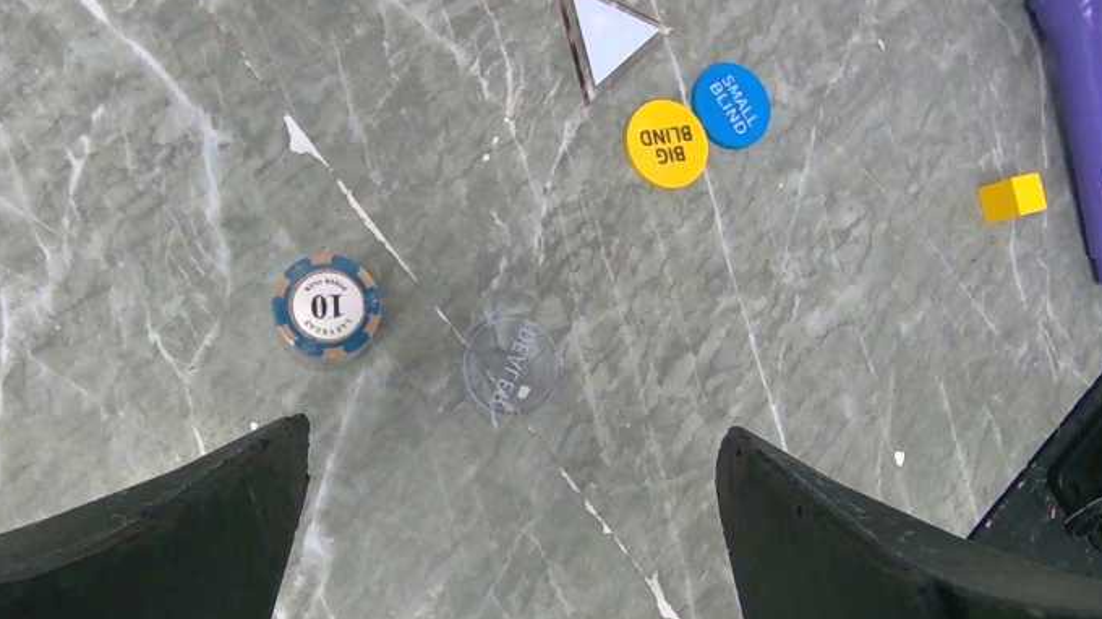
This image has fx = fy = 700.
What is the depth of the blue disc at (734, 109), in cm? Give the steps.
Actual span ≈ 4.9 cm
Opposite edges: (711, 66), (752, 141)
Span in pixels = √((752 - 711)² + (141 - 66)²) = 85 px
Depth = focal length × actual span / span in pixels = 700 × 4.9 / 85 = 40.4 cm
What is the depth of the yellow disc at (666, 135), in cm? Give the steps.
Actual span ≈ 4.9 cm
Opposite edges: (666, 101), (666, 187)
Span in pixels = 187 - 101 = 86 px
Depth = focal length × actual span / span in pixels = 700 × 4.9 / 86 = 39.9 cm
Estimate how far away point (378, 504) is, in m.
0.332
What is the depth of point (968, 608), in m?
0.064
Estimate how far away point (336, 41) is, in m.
0.341
